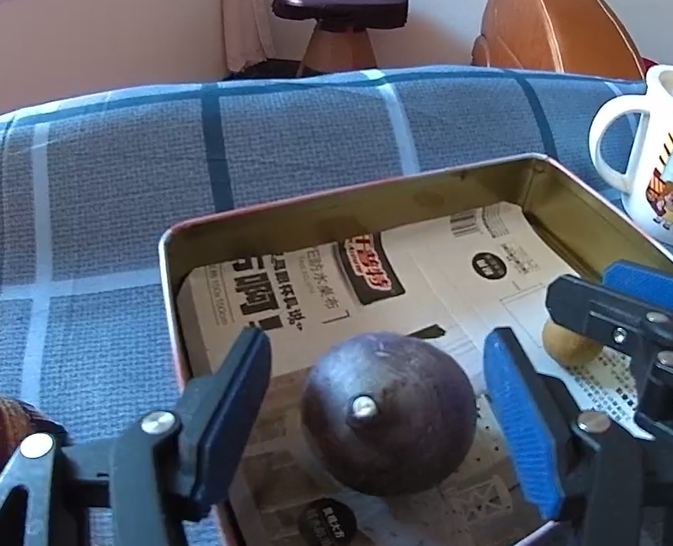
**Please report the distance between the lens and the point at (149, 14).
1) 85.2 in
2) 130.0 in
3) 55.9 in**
3

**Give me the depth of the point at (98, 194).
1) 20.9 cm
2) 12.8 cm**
1

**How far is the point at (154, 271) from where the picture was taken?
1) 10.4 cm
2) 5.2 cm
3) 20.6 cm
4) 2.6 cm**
3

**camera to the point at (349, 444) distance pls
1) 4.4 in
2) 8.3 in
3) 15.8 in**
1

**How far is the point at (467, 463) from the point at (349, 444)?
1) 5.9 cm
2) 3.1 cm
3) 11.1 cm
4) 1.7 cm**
1

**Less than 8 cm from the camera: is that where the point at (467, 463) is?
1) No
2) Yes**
1

